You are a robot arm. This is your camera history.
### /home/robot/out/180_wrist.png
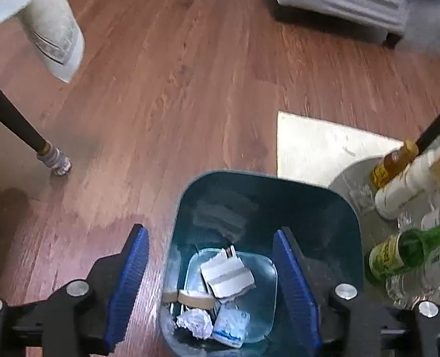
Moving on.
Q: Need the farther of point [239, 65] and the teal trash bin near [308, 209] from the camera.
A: Point [239, 65]
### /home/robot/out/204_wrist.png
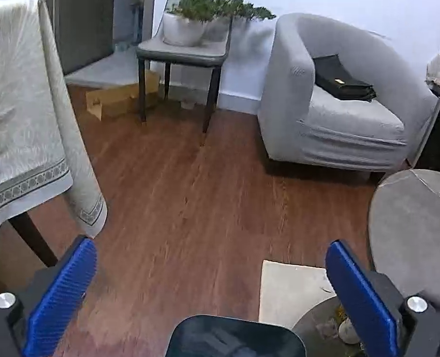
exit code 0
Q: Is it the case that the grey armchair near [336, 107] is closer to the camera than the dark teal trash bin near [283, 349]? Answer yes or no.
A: No
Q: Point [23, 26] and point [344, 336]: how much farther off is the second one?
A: 29.6cm
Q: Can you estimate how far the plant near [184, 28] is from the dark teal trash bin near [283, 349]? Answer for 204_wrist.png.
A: 125.7cm
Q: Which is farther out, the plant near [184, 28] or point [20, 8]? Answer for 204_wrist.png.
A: The plant near [184, 28]
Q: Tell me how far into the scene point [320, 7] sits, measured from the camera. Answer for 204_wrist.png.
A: 135.2cm
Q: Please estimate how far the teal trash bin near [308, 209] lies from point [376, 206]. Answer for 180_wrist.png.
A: 21.8cm
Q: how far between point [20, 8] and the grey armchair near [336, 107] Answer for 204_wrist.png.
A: 109.4cm
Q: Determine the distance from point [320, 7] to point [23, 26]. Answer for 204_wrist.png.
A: 153.2cm
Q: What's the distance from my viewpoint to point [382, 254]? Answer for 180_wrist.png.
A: 41.3cm
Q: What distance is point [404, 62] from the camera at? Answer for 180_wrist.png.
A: 104.5cm
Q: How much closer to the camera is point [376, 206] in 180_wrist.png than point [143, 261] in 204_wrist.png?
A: 32.8cm
